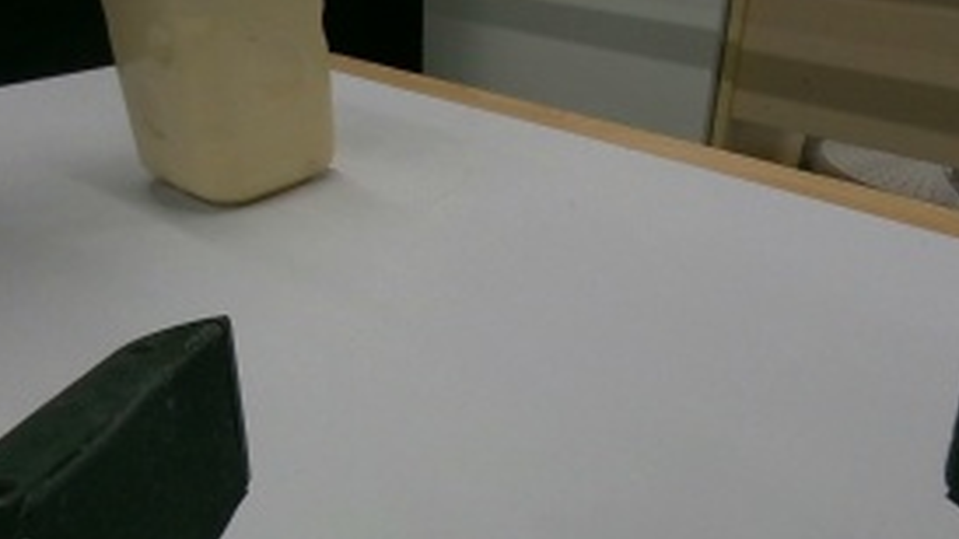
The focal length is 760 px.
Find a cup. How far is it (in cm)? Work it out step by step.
Position in the image: (215, 26)
Opposite edges: (122, 81), (327, 64)
Span in pixels = sqrt((327 - 122)**2 + (81 - 64)**2) = 206 px
Physical span ~ 9.7 cm
Distance = focal length * physical span / span in pixels = 760 * 9.7 / 206 = 35.8 cm
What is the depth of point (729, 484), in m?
0.22
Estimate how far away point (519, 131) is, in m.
0.49
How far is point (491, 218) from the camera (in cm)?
37.5
